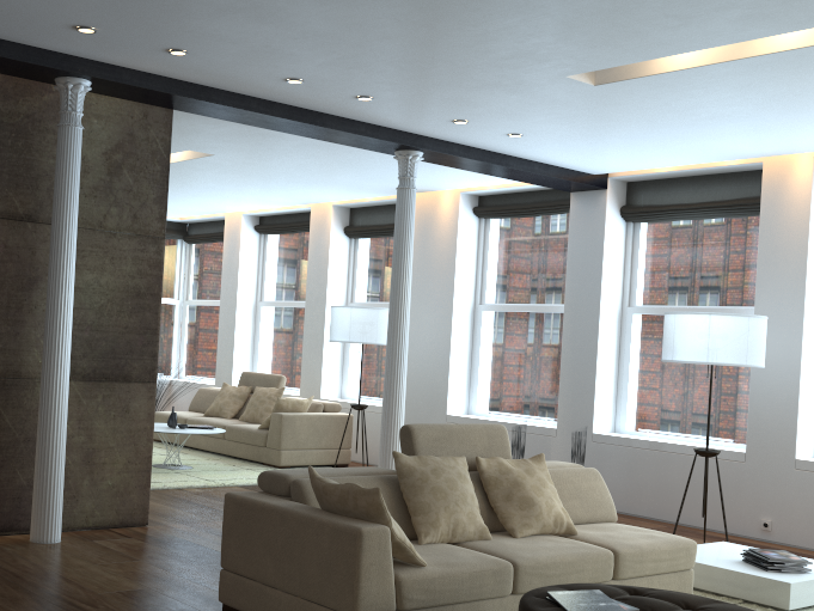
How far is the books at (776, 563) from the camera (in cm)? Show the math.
Edges: (742, 558), (808, 566)
Real size ≈ 39.0 cm
Apparent size = sqrt((808 - 742)^2 + (566 - 558)^2) = 66 px
Focal length ≈ 1060 px
Distance from the camera = focal length * real size / apparent size = 1060 * 39.0 / 66 = 626.4 cm
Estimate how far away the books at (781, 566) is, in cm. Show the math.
Edges: (760, 566), (808, 564)
Real size ≈ 28.9 cm
Apparent size = sqrt((808 - 760)^2 + (566 - 564)^2) = 48 px
Distance from the camera = focal length * real size / apparent size = 1060 * 28.9 / 48 = 638.2 cm
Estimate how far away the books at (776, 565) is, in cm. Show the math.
Edges: (742, 561), (811, 565)
Real size ≈ 40.5 cm
Apparent size = sqrt((811 - 742)^2 + (565 - 561)^2) = 69 px
Distance from the camera = focal length * real size / apparent size = 1060 * 40.5 / 69 = 622.2 cm
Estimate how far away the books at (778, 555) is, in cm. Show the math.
Edges: (742, 552), (804, 558)
Real size ≈ 36.8 cm
Apparent size = sqrt((804 - 742)^2 + (558 - 552)^2) = 62 px
Distance from the camera = focal length * real size / apparent size = 1060 * 36.8 / 62 = 629.2 cm
